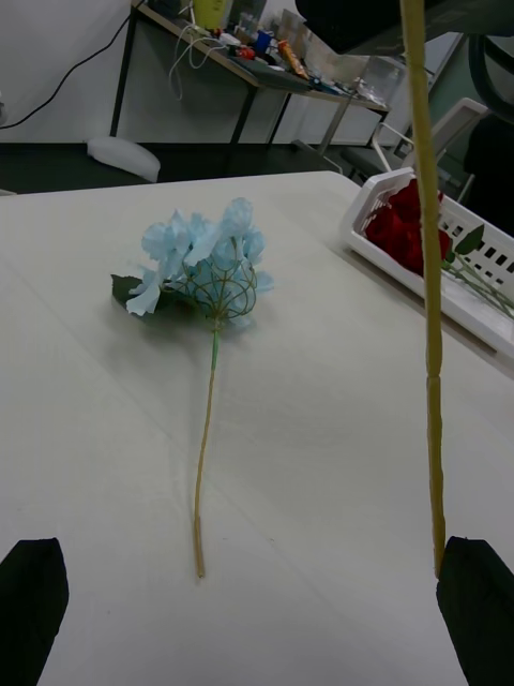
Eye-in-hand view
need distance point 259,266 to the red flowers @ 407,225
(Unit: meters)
Looks like 0.283 meters.
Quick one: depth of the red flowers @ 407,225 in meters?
It's roughly 0.687 meters from the lens.
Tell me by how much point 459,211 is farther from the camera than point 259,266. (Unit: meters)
by 0.244 meters
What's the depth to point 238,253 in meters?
That's 0.386 meters.
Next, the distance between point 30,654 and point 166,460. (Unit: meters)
Roughly 0.227 meters.
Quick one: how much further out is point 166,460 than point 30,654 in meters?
Point 166,460 is farther by 0.225 meters.
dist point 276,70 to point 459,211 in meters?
Close to 1.583 meters.
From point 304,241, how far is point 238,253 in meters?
It's about 0.327 meters.
